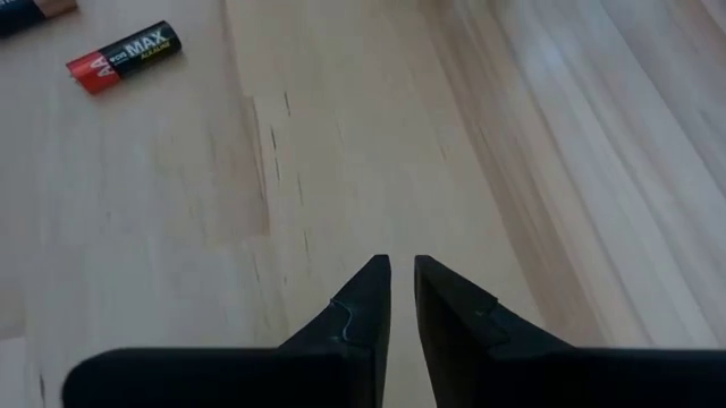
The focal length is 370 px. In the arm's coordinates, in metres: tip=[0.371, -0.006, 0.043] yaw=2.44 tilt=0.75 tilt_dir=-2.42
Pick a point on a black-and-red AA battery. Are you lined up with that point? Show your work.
Black-and-red AA battery: pixel (123, 57)
Spot straight below the gripper: (373, 296)
Gap right in the picture ~ -0.120 m
Gap up in the picture ~ 0.103 m
Picture right, in the arm's axes = (cos(yaw), sin(yaw)) = (cos(2.44), sin(2.44)) = (-0.764, 0.645)
Picture up, in the arm's axes = (-sin(yaw), cos(yaw)) = (-0.645, -0.764)
Move = gap right * picture right + gap up * picture up = -0.120 * (-0.764, 0.645) + 0.103 * (-0.645, -0.764) = (0.025, -0.156) m
Goal = tip + move = (0.371, -0.006) + (0.025, -0.156) = (0.396, -0.162) m
Length of the move = sqrt(0.025**2 + (-0.156)**2) = 0.158 m
Lined up (within 0.02 m)? 0.158 >= 0.02, so no
